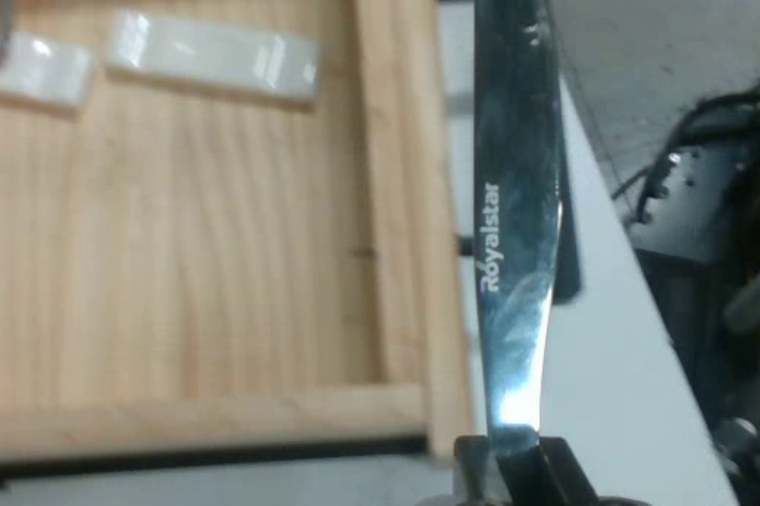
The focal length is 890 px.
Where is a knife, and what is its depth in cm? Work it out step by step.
Location: (512, 239)
Opposite edges: (474, 213), (560, 213)
Span in pixels = 560 - 474 = 86 px
Actual span ≈ 1.7 cm
Depth = focal length * actual span / span in pixels = 890 * 1.7 / 86 = 17.6 cm
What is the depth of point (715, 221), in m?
0.86
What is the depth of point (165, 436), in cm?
33.3
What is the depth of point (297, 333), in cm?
43.9
